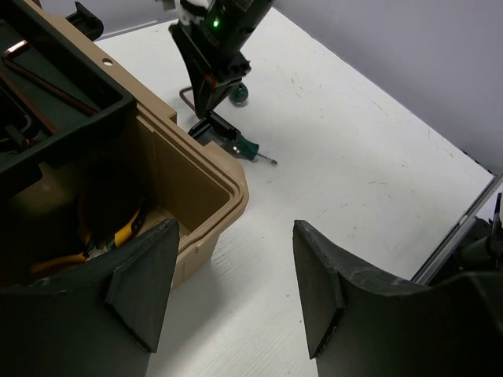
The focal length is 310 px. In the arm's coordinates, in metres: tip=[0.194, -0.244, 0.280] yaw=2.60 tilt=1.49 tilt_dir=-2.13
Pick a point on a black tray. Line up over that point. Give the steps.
Black tray: pixel (51, 56)
Where the gripper would land: (197, 329)
Offset right in the image: about -0.206 m
Offset up in the image: about 0.263 m
Image right, in the arm's axes = (cos(yaw), sin(yaw)) = (cos(2.60), sin(2.60)) = (-0.857, 0.516)
Image up, in the arm's axes = (-sin(yaw), cos(yaw)) = (-0.516, -0.857)
Move = offset right * image right + offset up * image up = -0.206 * (-0.857, 0.516) + 0.263 * (-0.516, -0.857) = (0.041, -0.332) m
Target = tip + move = (0.194, -0.244) + (0.041, -0.332) = (0.235, -0.576) m
Length of the move = sqrt(0.041^2 + (-0.332)^2) = 0.335 m
Lined up before the move (within 0.02 m)? 0.335 >= 0.02, so no
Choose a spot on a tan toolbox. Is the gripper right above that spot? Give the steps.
Tan toolbox: pixel (194, 184)
Where the gripper would land: (197, 329)
Offset right in the image: about -0.023 m
Offset up in the image: about 0.116 m
Image right, in the arm's axes = (cos(yaw), sin(yaw)) = (cos(2.60), sin(2.60)) = (-0.857, 0.516)
Image up, in the arm's axes = (-sin(yaw), cos(yaw)) = (-0.516, -0.857)
Move = offset right * image right + offset up * image up = -0.023 * (-0.857, 0.516) + 0.116 * (-0.516, -0.857) = (-0.040, -0.111) m
Target = tip + move = (0.194, -0.244) + (-0.040, -0.111) = (0.154, -0.355) m
Length of the move = sqrt((-0.040)^2 + (-0.111)^2) = 0.118 m
Lined up (within 0.02 m)? 0.118 >= 0.02, so no
